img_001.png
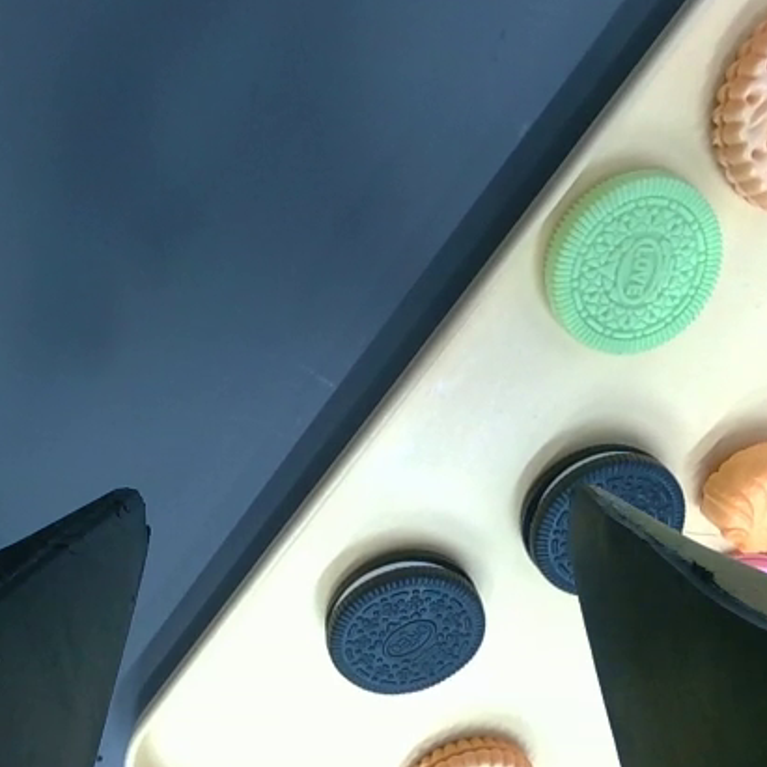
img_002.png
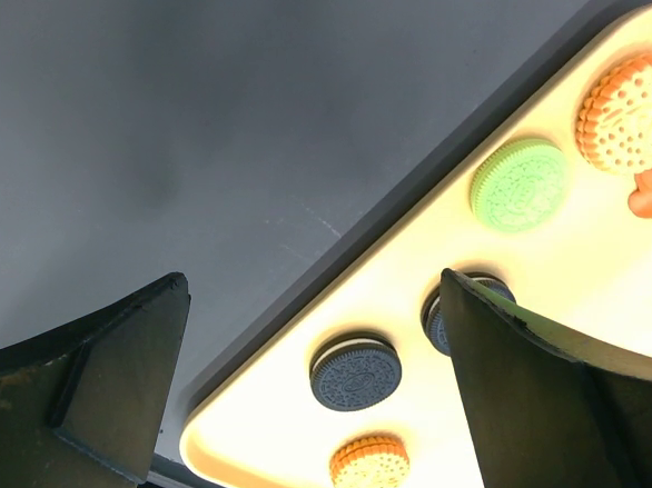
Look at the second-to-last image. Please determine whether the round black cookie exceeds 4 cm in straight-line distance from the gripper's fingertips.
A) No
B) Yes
B
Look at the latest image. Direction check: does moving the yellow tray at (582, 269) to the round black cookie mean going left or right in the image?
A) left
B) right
A
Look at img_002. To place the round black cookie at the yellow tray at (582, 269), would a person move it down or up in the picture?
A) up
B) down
A
